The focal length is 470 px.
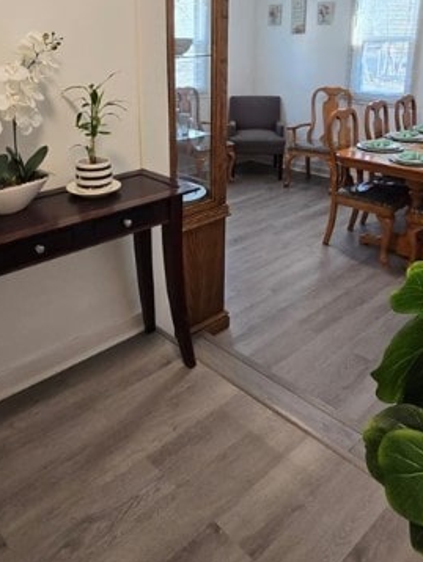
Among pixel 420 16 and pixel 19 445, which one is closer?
pixel 19 445

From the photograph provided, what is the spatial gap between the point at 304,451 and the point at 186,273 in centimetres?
85

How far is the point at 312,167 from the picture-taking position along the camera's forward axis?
5149 mm

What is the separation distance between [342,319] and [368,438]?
5.67 ft

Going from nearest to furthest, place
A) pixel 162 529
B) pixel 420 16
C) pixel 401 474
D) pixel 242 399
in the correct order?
pixel 401 474
pixel 162 529
pixel 242 399
pixel 420 16

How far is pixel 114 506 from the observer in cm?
166

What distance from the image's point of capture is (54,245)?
1543mm

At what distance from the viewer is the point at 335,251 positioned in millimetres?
3358

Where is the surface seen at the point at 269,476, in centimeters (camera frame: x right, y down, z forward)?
(19, 60, 177)

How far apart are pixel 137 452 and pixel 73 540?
1.08 feet

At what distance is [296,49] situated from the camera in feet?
15.7

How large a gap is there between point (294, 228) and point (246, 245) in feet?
1.71

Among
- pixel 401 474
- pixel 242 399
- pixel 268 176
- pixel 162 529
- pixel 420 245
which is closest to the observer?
pixel 401 474

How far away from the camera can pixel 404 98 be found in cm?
396

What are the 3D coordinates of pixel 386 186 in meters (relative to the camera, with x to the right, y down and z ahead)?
(1.21, -0.70, 3.23)

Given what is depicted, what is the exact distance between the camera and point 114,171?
1990 mm

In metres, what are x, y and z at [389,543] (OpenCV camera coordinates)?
(0.50, 0.71, 1.59)

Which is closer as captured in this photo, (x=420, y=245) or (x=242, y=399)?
(x=242, y=399)

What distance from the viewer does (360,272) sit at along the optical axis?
3085 millimetres

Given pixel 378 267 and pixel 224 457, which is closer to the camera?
pixel 224 457

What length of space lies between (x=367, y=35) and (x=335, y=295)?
2.94 meters

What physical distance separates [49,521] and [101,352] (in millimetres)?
755

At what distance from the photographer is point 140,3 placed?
5.63 ft
